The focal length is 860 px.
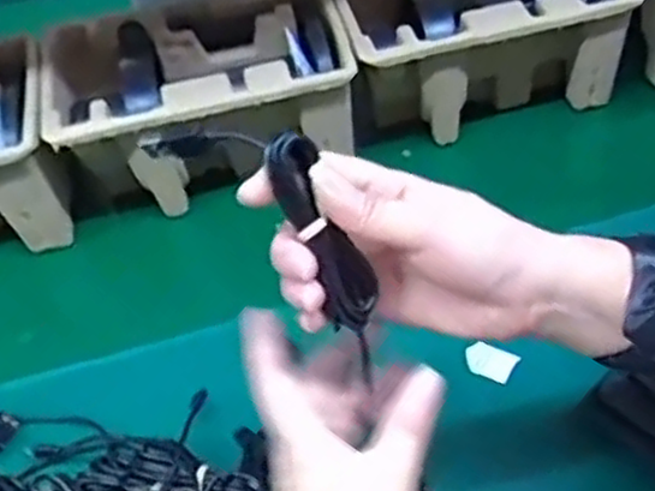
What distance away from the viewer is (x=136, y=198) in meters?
0.714

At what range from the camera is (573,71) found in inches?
28.69

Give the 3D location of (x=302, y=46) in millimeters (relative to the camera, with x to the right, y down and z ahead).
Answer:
(-18, -154, 684)

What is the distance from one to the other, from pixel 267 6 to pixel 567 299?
0.417m

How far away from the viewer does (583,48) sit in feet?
2.331

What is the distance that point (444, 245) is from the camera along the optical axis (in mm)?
362

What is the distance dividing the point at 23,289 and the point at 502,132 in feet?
1.390

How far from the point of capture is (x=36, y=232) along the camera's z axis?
68.0cm

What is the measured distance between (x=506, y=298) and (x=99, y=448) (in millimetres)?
299

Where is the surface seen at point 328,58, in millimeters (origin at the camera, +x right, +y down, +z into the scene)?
(2, -138, 653)

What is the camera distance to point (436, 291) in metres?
0.378

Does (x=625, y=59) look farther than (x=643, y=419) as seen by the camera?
Yes

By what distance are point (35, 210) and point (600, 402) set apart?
0.430 m

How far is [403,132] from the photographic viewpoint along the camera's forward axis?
736mm

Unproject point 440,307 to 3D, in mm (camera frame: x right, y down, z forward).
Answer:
(51, 28, 382)

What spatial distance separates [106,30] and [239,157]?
138mm

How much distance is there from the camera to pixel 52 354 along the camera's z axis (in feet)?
2.497

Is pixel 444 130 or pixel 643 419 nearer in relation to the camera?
pixel 643 419

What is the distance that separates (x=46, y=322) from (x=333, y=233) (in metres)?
0.455

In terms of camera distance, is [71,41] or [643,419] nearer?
[643,419]

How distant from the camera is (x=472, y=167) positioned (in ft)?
2.428
